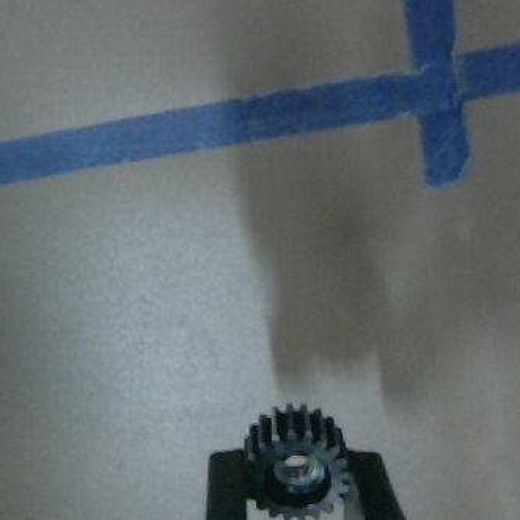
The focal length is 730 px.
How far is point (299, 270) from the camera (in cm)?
17.0
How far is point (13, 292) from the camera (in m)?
0.182
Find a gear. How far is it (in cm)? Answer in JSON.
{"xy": [294, 448], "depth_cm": 15.6}
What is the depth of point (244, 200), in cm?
16.7
